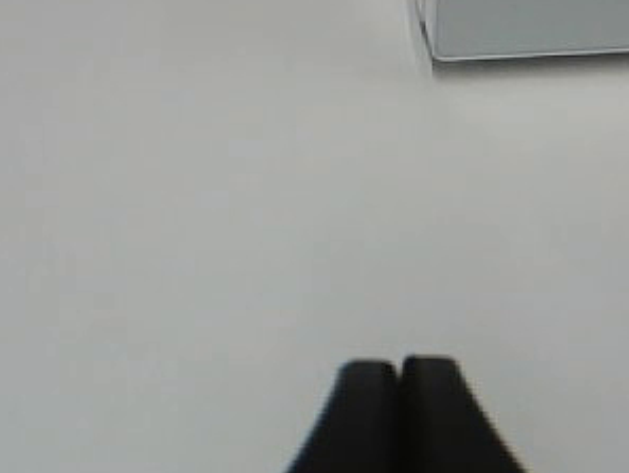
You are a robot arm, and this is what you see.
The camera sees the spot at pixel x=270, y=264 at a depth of 320mm.
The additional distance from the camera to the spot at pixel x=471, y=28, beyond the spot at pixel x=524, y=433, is 60mm.
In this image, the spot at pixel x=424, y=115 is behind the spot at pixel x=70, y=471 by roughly 74mm.
